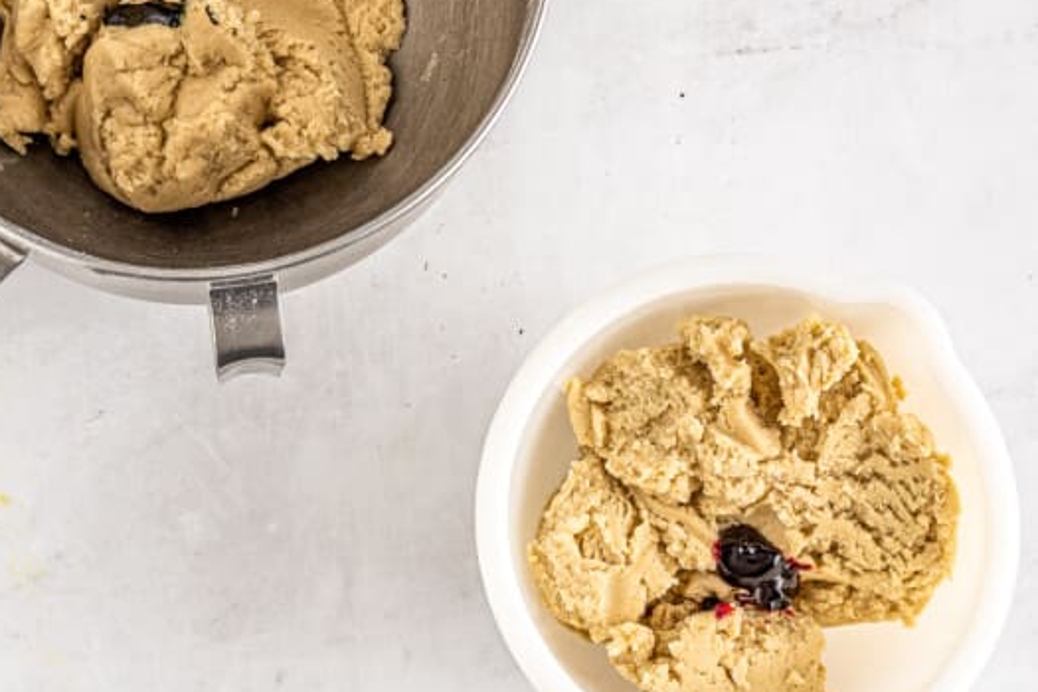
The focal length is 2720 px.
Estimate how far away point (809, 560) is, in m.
0.86
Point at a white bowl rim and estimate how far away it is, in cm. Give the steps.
Position in the image: (548, 665)
Edges: (517, 378), (973, 681)
Size in pixels = sqrt((973 - 517)^2 + (681 - 378)^2) = 547 px
Actual size ≈ 17.1 cm
Distance = focal length * actual size / size in pixels = 2720 * 17.1 / 547 = 85.0 cm
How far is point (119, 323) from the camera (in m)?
0.93
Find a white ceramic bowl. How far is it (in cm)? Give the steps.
Position in the image: (857, 657)
Edges: (524, 364), (965, 689)
Size in pixels = sqrt((965 - 524)^2 + (689 - 364)^2) = 548 px
Actual size ≈ 17.3 cm
Distance = focal length * actual size / size in pixels = 2720 * 17.3 / 548 = 85.9 cm
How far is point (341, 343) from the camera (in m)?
0.93
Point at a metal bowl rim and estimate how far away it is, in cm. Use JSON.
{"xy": [66, 252], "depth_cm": 81.2}
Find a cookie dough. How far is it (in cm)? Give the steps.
Position in the image: (760, 475)
Edges: (568, 625), (900, 410)
Size in pixels = sqrt((900 - 568)^2 + (625 - 410)^2) = 396 px
Actual size ≈ 12.4 cm
Distance = focal length * actual size / size in pixels = 2720 * 12.4 / 396 = 85.2 cm
